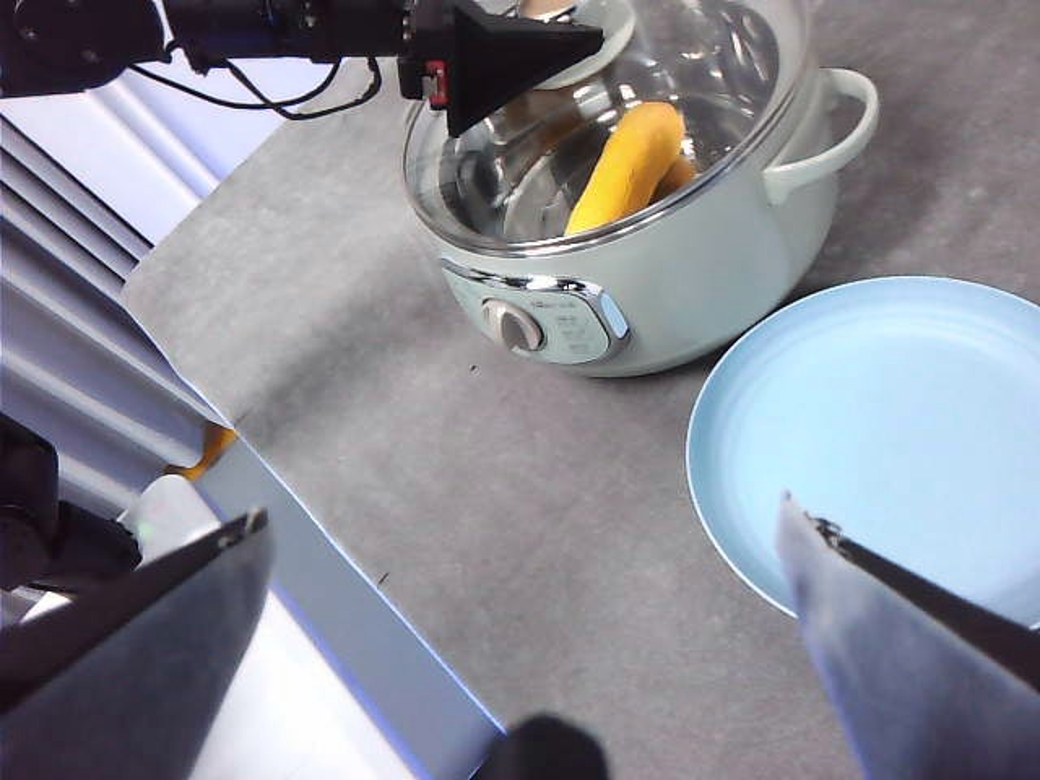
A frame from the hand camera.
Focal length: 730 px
Teleop here, how wide is the round knob at (514, 329) so I can set the jaws?
a) 7.1cm
b) 3.8cm
c) 2.1cm

b

If you stretched a string from the round knob at (514, 329) straight to the plate at (879, 398), how long would it be?
a) 19.8cm
b) 32.6cm
c) 53.7cm
d) 88.3cm

a

Which is closer: the lid at (496, 187), the plate?
a) the plate
b) the lid

a

How far is the round knob at (514, 329) from me, looking through this camera?
a) 41.0cm
b) 26.2cm

a

